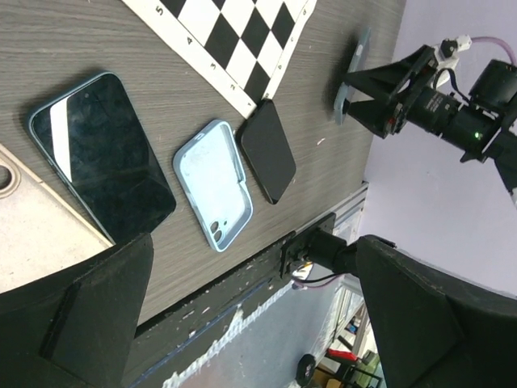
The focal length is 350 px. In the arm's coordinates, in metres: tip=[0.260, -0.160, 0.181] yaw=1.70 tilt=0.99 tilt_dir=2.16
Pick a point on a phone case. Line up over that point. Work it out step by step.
Phone case: at (3, 234)
Where the gripper would land: (59, 155)
Offset right in the image ≈ -0.046 m
Offset up in the image ≈ -0.040 m
Image right, in the arm's axes = (cos(yaw), sin(yaw)) = (cos(1.70), sin(1.70)) = (-0.129, 0.992)
Image up, in the arm's axes = (-sin(yaw), cos(yaw)) = (-0.992, -0.129)
Move = offset right × image right + offset up × image up = -0.046 × (-0.129, 0.992) + (-0.040) × (-0.992, -0.129) = (0.046, -0.040) m
Target = tip + move = (0.260, -0.160) + (0.046, -0.040) = (0.306, -0.200) m
Distance to move = √(0.046² + (-0.040)²) = 0.061 m
Lined up to begin with (within 0.02 m)? 0.061 ≥ 0.02, so no
